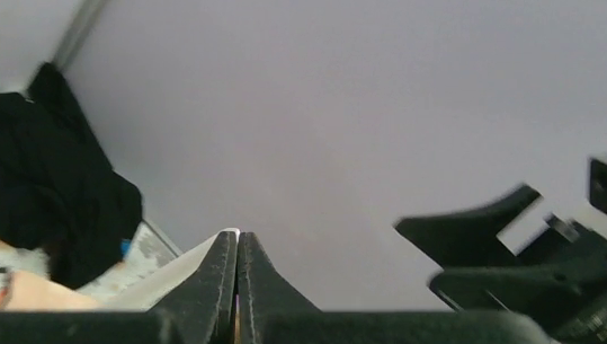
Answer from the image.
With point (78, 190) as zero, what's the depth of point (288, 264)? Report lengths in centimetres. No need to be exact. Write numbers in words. seventeen centimetres
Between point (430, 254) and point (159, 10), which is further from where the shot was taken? point (159, 10)
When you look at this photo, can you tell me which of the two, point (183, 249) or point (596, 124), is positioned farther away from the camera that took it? point (183, 249)
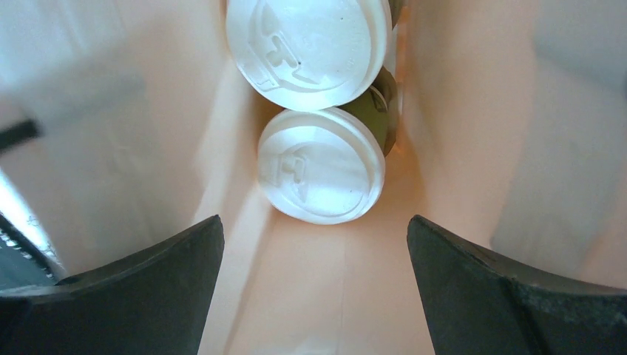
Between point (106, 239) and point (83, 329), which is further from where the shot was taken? point (106, 239)
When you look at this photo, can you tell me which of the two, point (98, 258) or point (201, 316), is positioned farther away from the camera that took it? point (201, 316)
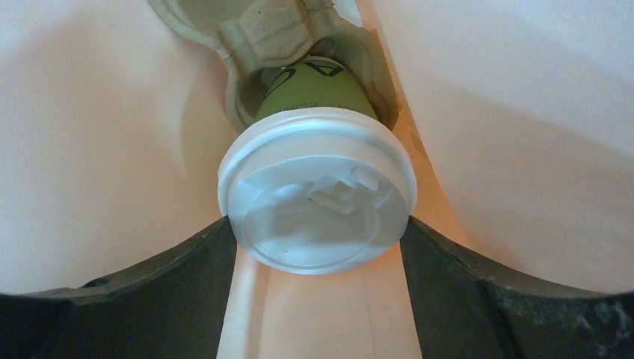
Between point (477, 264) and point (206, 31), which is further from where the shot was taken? point (206, 31)
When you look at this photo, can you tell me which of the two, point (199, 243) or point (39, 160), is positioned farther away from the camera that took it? point (39, 160)
